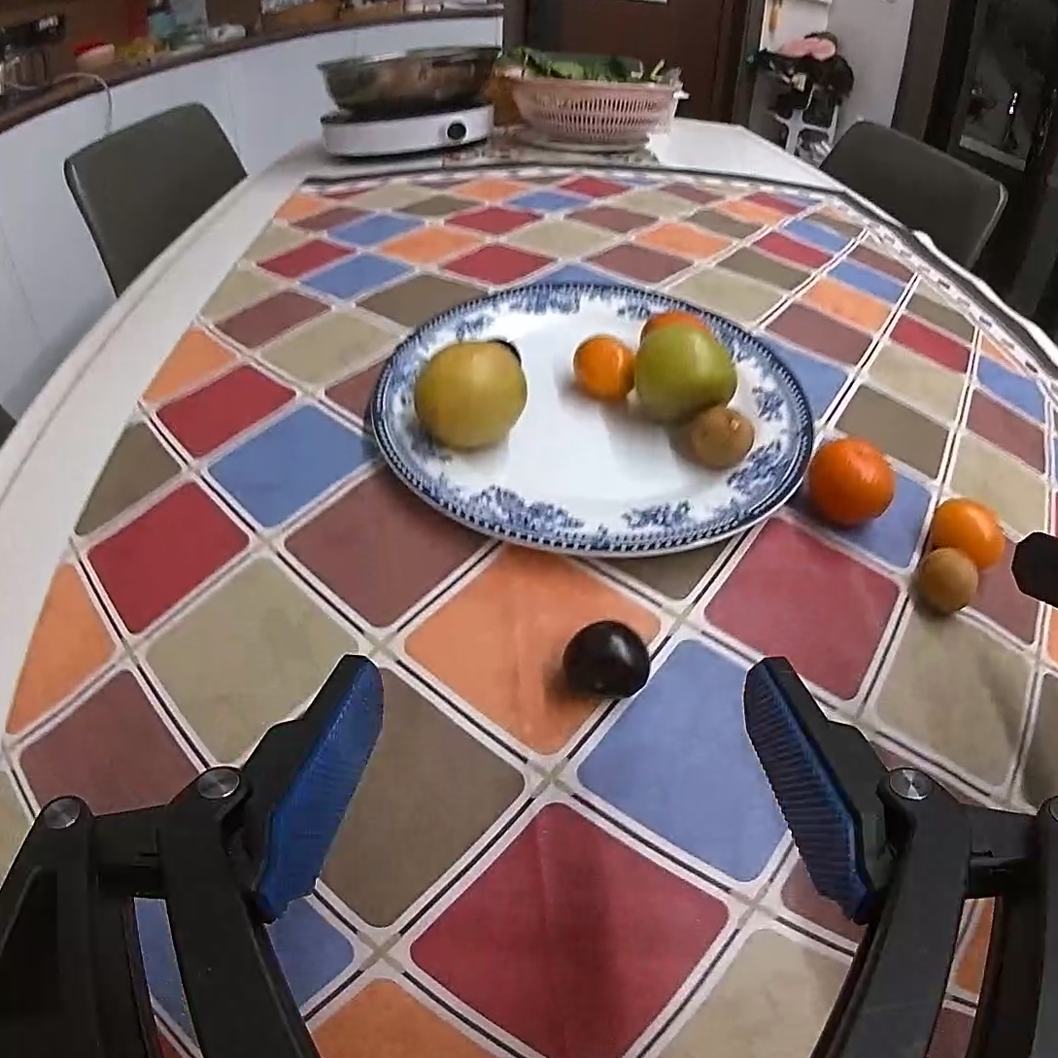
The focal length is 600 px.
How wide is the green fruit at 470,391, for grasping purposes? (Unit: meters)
approximately 0.048 m
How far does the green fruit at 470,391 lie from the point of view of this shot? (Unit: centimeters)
approximately 23.8 cm
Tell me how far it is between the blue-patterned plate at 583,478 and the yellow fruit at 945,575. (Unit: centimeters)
approximately 16.0 cm
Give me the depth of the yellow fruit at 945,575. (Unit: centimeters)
approximately 20.6 cm
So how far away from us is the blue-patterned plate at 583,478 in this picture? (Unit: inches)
approximately 10.1 in
